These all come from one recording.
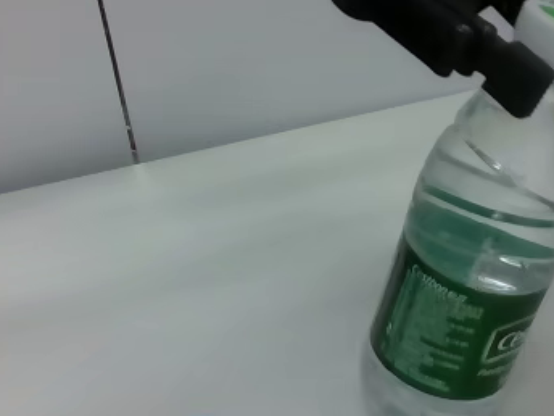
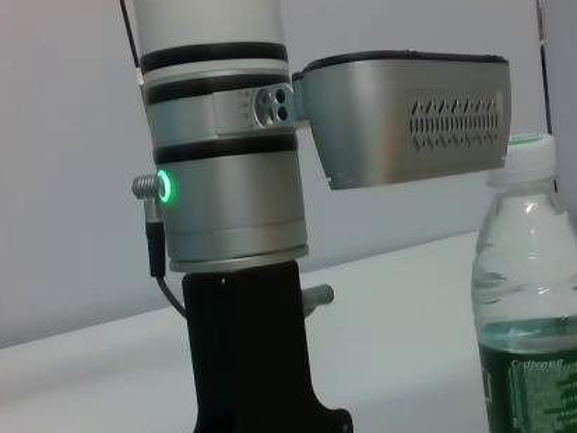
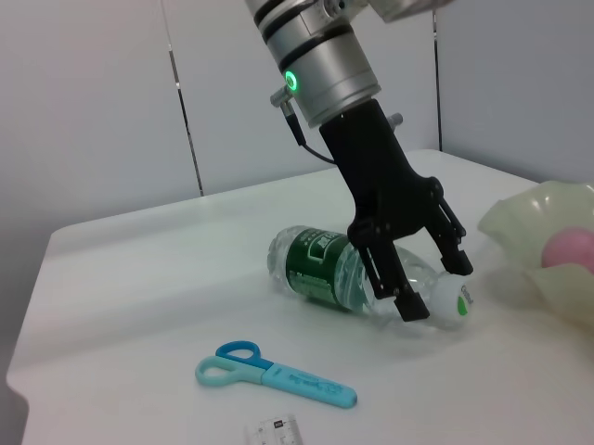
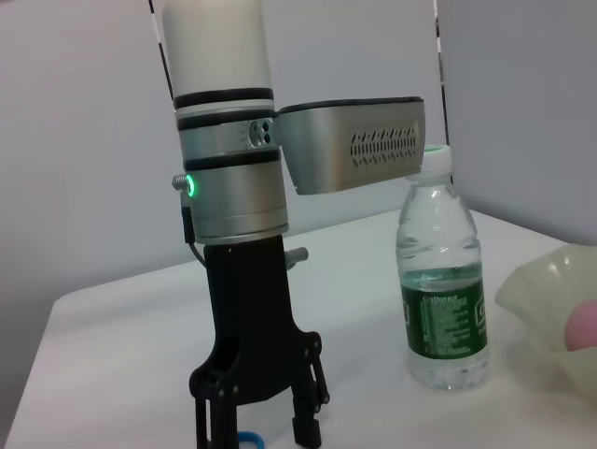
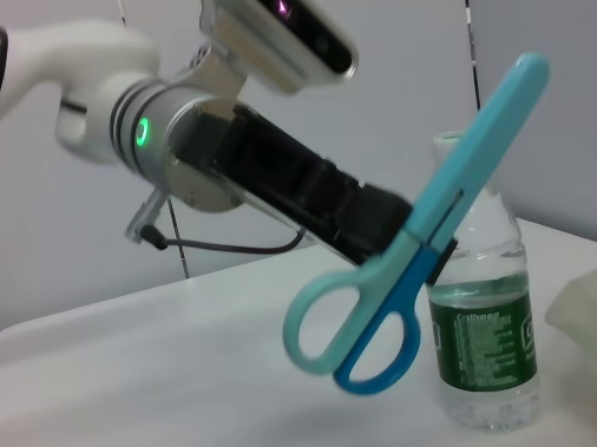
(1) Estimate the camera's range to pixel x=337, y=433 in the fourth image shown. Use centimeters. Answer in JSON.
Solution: {"result_cm": 39.5}
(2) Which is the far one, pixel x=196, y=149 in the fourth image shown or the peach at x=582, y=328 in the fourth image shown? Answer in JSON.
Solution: {"result": "peach at x=582, y=328 in the fourth image shown"}
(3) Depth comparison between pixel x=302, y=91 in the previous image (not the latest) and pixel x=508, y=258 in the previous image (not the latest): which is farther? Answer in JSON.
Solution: {"result": "pixel x=302, y=91 in the previous image (not the latest)"}
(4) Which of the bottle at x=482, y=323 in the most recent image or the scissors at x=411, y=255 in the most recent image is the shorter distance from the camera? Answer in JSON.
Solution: {"result": "scissors"}
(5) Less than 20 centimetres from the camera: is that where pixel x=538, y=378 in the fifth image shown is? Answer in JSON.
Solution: {"result": false}
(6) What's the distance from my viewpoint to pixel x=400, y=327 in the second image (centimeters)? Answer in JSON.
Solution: {"result_cm": 66.7}
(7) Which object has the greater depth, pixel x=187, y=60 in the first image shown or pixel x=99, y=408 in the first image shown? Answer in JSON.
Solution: {"result": "pixel x=187, y=60 in the first image shown"}
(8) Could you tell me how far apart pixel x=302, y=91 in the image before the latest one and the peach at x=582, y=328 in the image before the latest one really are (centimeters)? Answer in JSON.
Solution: {"result_cm": 53.5}
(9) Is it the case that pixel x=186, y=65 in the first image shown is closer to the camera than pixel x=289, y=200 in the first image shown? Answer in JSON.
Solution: {"result": false}
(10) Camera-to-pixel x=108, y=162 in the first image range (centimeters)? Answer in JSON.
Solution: {"result_cm": 86.2}
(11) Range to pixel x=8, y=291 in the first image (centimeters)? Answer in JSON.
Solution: {"result_cm": 61.9}
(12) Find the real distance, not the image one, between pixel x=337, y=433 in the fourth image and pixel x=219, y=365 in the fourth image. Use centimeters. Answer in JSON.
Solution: {"result_cm": 13.7}
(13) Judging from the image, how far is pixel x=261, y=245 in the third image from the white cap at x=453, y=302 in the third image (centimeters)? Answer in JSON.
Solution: {"result_cm": 28.6}
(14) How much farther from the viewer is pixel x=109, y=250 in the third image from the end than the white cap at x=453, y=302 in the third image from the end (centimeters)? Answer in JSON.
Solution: {"result_cm": 28.9}
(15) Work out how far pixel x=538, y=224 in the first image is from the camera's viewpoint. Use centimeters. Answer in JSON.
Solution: {"result_cm": 33.0}
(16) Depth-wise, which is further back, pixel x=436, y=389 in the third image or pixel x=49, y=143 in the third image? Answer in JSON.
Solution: {"result": "pixel x=49, y=143 in the third image"}
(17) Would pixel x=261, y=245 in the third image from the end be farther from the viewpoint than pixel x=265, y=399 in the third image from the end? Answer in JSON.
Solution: {"result": true}
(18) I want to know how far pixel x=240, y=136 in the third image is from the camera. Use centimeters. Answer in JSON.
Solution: {"result_cm": 84.9}
